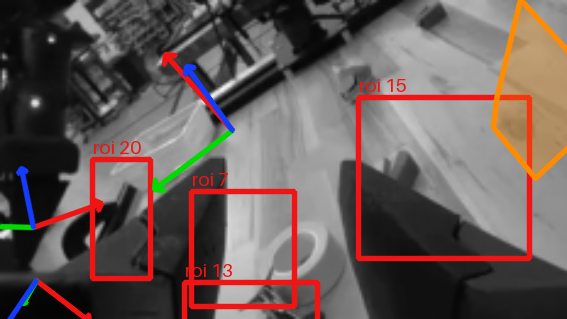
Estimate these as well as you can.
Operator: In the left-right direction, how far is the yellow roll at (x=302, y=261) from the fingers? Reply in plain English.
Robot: The side-to-side move that centers the gripper on the yellow roll at (x=302, y=261) is 29 mm right.
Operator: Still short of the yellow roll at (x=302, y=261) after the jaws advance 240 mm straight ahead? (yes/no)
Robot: No
